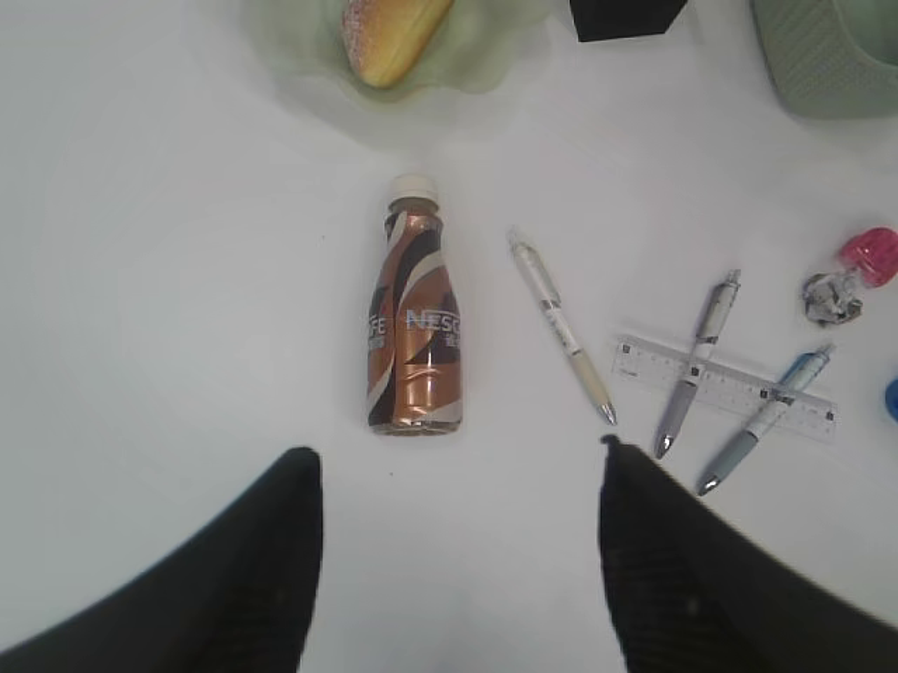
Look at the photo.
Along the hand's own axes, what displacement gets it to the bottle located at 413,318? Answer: Left: 0.026 m; down: 0.075 m; forward: 0.275 m.
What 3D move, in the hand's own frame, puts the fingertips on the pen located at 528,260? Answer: Right: 0.048 m; down: 0.062 m; forward: 0.353 m.
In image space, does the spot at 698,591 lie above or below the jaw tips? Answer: Below.
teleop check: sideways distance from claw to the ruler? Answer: Right: 0.191 m.
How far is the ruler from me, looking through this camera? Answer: About 0.479 m.
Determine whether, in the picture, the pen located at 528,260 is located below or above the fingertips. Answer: Above.
